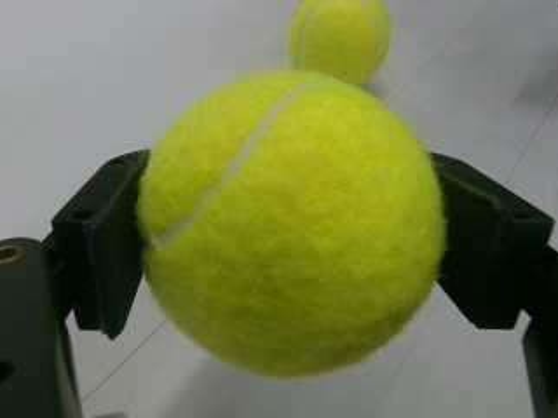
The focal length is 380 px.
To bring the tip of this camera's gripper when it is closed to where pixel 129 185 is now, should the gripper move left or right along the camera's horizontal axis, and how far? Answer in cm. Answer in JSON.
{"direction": "left", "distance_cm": 3.3}

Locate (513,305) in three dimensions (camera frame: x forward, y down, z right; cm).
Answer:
(8.3, 2.1, 5.0)

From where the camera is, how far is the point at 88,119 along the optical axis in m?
0.226

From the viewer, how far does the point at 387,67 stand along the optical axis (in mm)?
303

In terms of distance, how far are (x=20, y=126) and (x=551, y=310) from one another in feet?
0.849

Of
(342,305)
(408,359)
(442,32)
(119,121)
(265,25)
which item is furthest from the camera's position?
(442,32)

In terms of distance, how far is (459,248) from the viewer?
0.089m

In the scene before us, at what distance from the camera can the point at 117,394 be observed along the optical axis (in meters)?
0.146

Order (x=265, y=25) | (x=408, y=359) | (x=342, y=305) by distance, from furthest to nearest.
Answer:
(x=265, y=25) → (x=408, y=359) → (x=342, y=305)

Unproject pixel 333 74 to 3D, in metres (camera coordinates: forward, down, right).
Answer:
(0.238, -0.084, 0.034)

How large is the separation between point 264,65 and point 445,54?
15.9 cm

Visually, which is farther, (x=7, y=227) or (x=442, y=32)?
(x=442, y=32)

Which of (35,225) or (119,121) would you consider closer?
(35,225)

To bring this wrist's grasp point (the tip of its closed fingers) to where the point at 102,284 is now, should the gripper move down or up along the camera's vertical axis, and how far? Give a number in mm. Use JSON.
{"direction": "down", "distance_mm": 20}

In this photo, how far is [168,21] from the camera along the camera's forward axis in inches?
11.68

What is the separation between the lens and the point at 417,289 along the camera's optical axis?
68mm

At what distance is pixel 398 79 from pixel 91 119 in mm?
223

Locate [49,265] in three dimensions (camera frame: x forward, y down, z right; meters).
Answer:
(0.071, 0.011, -0.045)

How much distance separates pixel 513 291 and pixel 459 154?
0.196 meters

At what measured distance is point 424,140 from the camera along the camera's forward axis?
0.852 feet

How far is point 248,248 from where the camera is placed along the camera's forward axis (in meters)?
0.059

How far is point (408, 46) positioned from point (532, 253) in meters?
0.292

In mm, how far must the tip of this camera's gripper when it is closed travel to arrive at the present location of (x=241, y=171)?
50

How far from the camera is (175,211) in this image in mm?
64

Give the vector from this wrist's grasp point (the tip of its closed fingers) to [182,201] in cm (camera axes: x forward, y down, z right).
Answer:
(-4.5, 0.3, -1.4)

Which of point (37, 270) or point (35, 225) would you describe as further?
point (35, 225)
